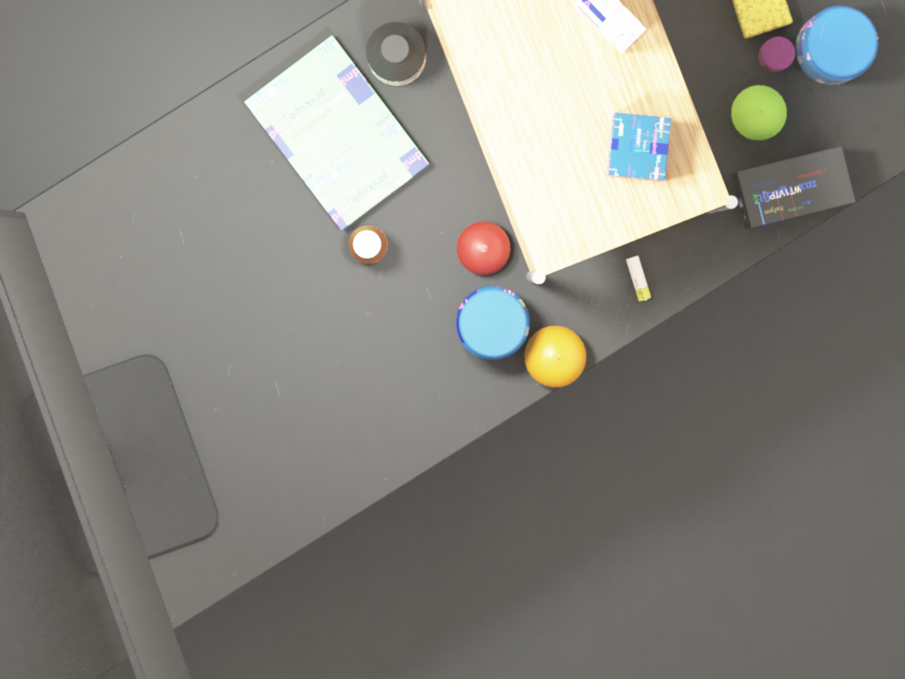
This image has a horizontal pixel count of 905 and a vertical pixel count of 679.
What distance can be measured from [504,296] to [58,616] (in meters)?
0.634

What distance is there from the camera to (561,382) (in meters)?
3.643

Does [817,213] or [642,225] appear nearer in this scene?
[642,225]

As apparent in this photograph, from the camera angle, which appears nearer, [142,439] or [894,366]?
[142,439]

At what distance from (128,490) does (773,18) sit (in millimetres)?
903

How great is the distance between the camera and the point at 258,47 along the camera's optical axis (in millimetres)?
4356

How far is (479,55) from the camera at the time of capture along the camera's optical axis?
3.401 m

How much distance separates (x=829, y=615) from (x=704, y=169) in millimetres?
1141

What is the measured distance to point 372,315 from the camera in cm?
369.0

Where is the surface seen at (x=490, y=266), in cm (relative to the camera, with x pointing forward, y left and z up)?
(364.1, -4.3, 8.2)

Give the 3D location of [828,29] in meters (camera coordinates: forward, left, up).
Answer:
(3.576, -0.414, 0.342)

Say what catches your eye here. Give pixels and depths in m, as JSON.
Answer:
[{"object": "jar", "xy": [836, 45], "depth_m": 3.576}, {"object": "box", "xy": [638, 146], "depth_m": 3.346}]

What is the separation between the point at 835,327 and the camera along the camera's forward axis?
4.365 meters

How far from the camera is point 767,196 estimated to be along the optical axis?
11.861 feet

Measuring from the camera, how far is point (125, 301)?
12.104 ft

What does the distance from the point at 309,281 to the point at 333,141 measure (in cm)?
16.4

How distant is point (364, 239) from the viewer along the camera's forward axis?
11.750 ft

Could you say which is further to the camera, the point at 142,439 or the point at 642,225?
the point at 142,439
